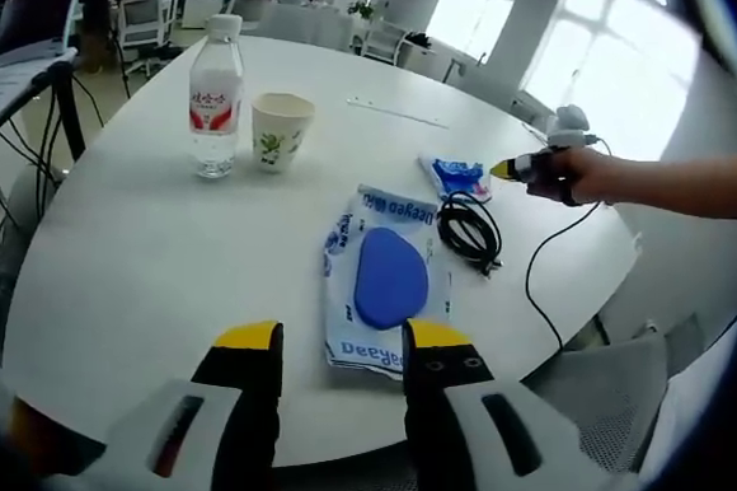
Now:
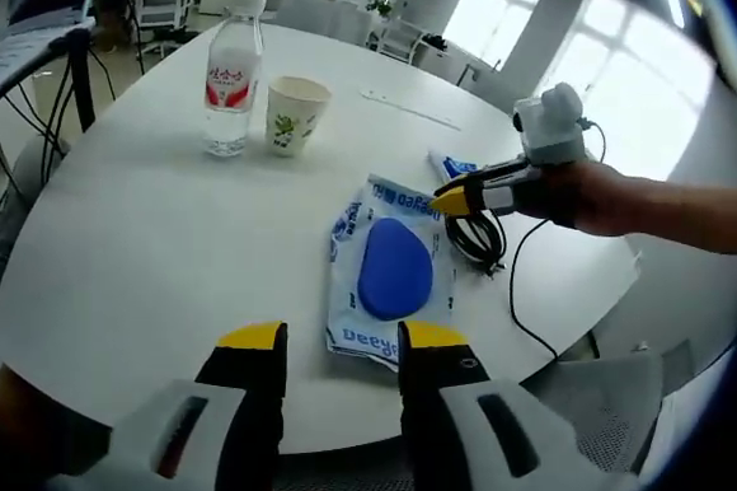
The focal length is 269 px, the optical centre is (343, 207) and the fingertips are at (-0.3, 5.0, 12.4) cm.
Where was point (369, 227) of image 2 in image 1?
[361, 238]
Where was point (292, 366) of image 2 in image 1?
[292, 381]
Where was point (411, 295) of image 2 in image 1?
[406, 303]
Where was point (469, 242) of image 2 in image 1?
[463, 243]
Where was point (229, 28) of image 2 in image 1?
[208, 50]
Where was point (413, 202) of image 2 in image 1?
[404, 209]
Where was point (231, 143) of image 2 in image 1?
[220, 164]
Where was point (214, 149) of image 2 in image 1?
[203, 171]
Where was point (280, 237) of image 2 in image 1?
[273, 255]
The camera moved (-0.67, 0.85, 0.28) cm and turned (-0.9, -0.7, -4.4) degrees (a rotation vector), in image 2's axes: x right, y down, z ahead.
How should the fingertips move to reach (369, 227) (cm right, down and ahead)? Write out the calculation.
In image 1: (361, 238)
Lens distortion: small
Without the rotation = (361, 238) rotated by (0.9, 0.7, 4.4) degrees = (362, 235)
Disparity in y = 235 - 227 = 8 px, too small to triangulate
Depth: about 27.2 cm
Right of the camera = (x - centre x) * depth / focal length = (369 - 343) * 27.2 / 269 = 2.6 cm
Down from the camera = (y - centre y) * depth / focal length = (227 - 207) * 27.2 / 269 = 2.0 cm
Offset = (right, down, depth) - fingertips = (2.6, 2.0, 27.2) - (-0.3, 5.0, 12.4) = (2.9, -3.0, 14.8) cm
Between the fingers? no
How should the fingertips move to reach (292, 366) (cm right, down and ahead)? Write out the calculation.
In image 1: (292, 381)
Lens distortion: too large to triangulate
Depth: about 16.1 cm
Right of the camera: about -3.6 cm
Down from the camera: about 11.1 cm
Offset = (right, down, depth) - fingertips = (-3.6, 11.1, 16.1) - (-0.3, 5.0, 12.4) = (-3.3, 6.1, 3.7) cm
Between the fingers? no
